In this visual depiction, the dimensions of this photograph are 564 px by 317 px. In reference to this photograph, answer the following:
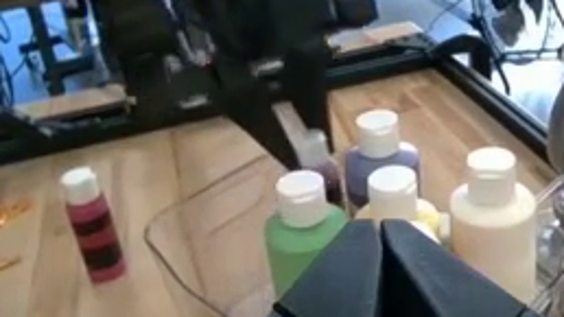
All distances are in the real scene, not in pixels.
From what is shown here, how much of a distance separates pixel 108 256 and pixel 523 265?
365 mm

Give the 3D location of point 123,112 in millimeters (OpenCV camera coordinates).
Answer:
(-197, -58, 905)

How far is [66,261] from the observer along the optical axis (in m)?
0.664

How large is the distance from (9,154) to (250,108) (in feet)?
1.509

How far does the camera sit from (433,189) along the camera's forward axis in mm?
673

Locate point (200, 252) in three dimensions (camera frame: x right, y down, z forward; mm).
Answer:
(-72, 83, 645)

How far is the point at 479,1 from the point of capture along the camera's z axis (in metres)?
2.542

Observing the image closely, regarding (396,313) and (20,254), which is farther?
(20,254)

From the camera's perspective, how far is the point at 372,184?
38.3 centimetres

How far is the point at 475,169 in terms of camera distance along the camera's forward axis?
15.43 inches

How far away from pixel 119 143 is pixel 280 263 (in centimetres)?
50.6

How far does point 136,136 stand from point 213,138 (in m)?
0.100

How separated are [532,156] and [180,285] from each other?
14.23 inches

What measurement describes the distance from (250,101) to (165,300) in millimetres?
198

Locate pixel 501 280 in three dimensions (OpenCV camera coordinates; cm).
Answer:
(12.5, 7.0, 40.1)

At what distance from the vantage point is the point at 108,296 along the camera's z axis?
1.994ft

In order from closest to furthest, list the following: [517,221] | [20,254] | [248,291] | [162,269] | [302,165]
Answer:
[517,221], [302,165], [248,291], [162,269], [20,254]

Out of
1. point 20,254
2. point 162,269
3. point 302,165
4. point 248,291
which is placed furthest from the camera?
point 20,254

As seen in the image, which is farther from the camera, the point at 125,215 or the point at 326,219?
the point at 125,215

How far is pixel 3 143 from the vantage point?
2.811ft

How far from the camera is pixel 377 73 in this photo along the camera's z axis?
0.913 meters

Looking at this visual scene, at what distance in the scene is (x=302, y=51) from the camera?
19.67 inches
